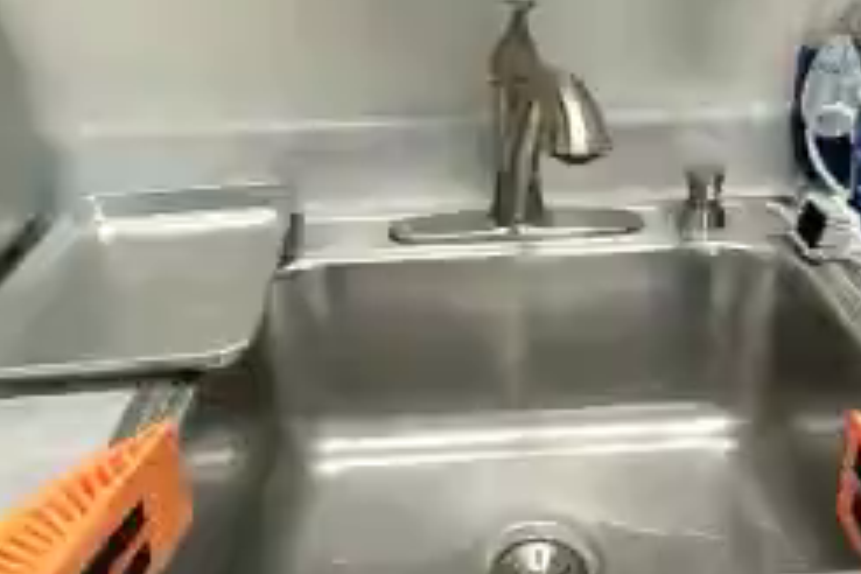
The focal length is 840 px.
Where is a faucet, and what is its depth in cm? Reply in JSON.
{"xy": [547, 110], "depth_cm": 63.1}
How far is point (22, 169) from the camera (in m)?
0.819
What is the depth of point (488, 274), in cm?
83.0
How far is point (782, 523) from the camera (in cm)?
77.3
